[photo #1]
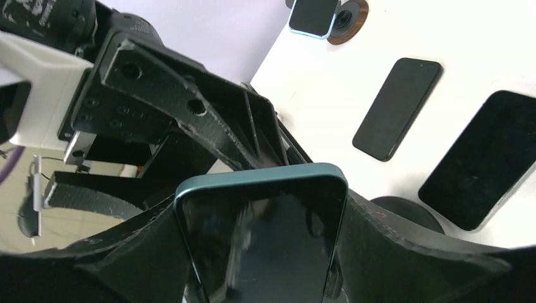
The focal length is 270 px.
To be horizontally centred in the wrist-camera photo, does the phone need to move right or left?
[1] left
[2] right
1

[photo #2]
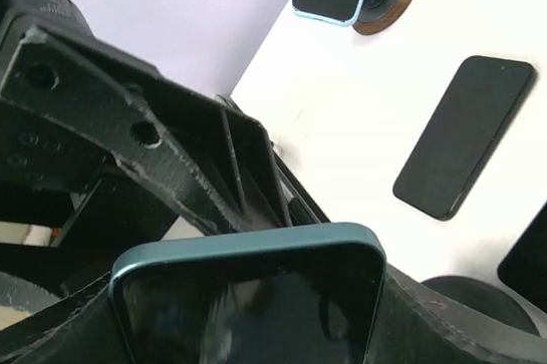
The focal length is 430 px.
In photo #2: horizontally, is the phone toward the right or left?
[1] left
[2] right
2

